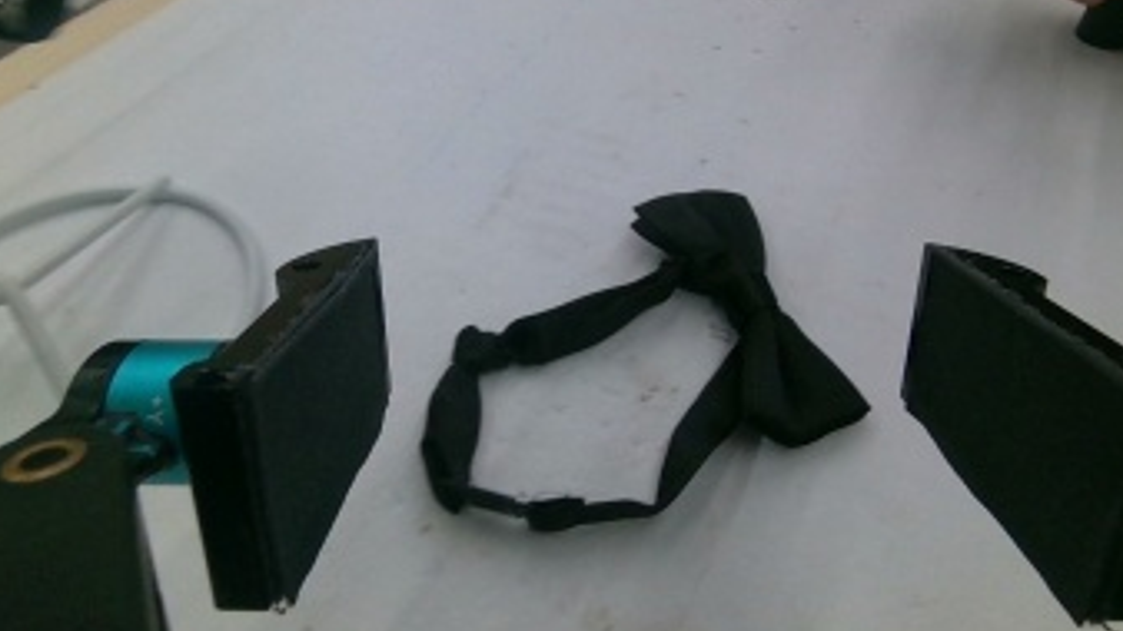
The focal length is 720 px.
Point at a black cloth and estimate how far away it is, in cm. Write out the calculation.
Position in the image: (782, 390)
Edges: (437, 497), (772, 299)
Apparent span = √((772 − 437)² + (497 − 299)²) = 389 px
Physical span ≈ 11.4 cm
Distance from the camera = focal length × physical span / apparent span = 720 × 11.4 / 389 = 21.1 cm
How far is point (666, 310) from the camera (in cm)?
24.3
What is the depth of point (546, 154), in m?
0.297
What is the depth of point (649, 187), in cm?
28.3
